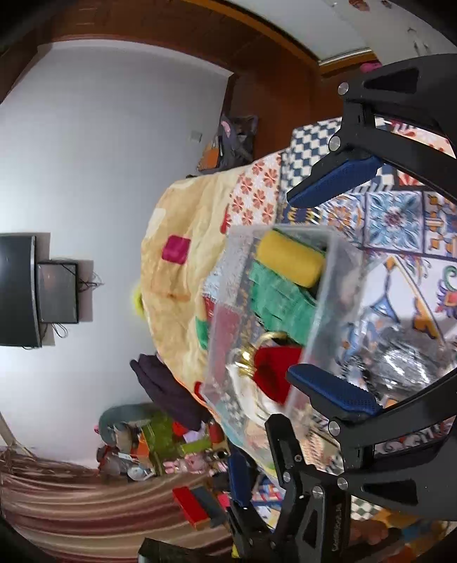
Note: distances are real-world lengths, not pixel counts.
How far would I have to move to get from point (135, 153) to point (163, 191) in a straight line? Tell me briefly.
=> Straight-line distance, point (135, 153) to point (163, 191): 360mm.
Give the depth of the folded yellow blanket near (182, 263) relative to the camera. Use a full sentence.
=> The depth at the folded yellow blanket near (182, 263) is 654mm.
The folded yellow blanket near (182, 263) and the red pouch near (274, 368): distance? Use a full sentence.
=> The actual distance between the folded yellow blanket near (182, 263) and the red pouch near (274, 368) is close to 498mm.
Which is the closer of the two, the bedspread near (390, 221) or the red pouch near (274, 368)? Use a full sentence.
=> Between the bedspread near (390, 221) and the red pouch near (274, 368), the lens is nearest to the bedspread.
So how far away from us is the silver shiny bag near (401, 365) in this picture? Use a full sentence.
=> The silver shiny bag near (401, 365) lies at roughly 132mm from the camera.
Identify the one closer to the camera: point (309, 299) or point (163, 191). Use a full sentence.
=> When point (309, 299) and point (163, 191) are compared by distance to the camera, the closer is point (309, 299).
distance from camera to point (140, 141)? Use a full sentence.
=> The distance from the camera to point (140, 141) is 1155mm.
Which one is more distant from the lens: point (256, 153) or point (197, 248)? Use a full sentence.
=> Of the pair point (256, 153) and point (197, 248), the one farther out is point (256, 153).
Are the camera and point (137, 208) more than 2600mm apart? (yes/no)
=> no
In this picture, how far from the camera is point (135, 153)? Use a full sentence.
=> In this image, the depth of point (135, 153) is roughly 1166mm.
